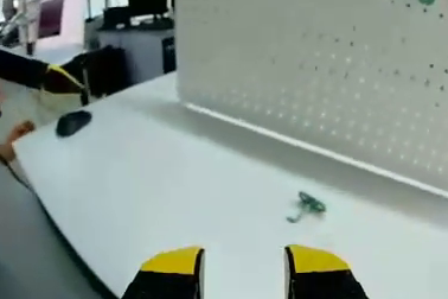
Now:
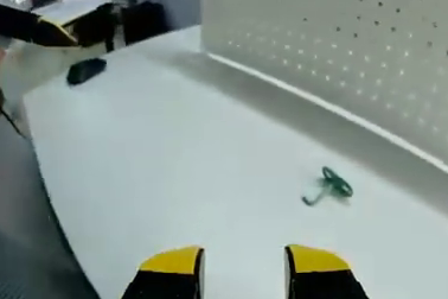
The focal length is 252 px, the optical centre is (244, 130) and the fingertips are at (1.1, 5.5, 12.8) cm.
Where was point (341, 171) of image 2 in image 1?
[315, 193]
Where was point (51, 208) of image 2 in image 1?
[69, 246]
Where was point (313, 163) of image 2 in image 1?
[289, 189]
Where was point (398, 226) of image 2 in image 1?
[368, 229]
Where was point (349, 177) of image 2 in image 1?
[321, 197]
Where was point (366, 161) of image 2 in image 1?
[336, 184]
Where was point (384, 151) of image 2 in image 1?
[348, 173]
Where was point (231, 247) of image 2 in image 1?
[225, 261]
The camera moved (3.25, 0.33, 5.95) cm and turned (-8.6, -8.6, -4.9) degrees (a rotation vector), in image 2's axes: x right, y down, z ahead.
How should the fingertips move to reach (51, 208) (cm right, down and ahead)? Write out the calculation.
Same point in image 1: (69, 246)
Lens distortion: large, but it mostly cancels out here
Without the rotation = (69, 246) rotated by (8.6, 8.6, 4.9) degrees = (120, 184)
Shift in x = 120 − 51 = 69 px
Pixels from centre = 120 − 244 = -124 px
Depth = (focal length × move right − pixels from centre × move ahead) ÷ shift = (252 × 3.25 − (-124) × 5.95) ÷ 69 = (819 − (-737.8)) ÷ 69 = 1556.8 ÷ 69 = 22.6 cm
Right of the camera ≈ -23.1 cm
Down from the camera ≈ 9.3 cm
Offset = (right, down, depth) − fingertips = (-23.1, 9.3, 22.6) − (1.1, 5.5, 12.8) = (-24.2, 3.8, 9.8) cm
Is that point where the fingertips would close? no
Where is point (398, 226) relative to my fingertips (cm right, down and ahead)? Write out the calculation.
Same point in image 1: (368, 229)
Lens distortion: too large to triangulate
Depth ≈ 21.4 cm
Right of the camera ≈ 16.2 cm
Down from the camera ≈ 10.0 cm
Offset = (right, down, depth) − fingertips = (16.2, 10.0, 21.4) − (1.1, 5.5, 12.8) = (15.1, 4.5, 8.6) cm
Is that point where the fingertips would close? no
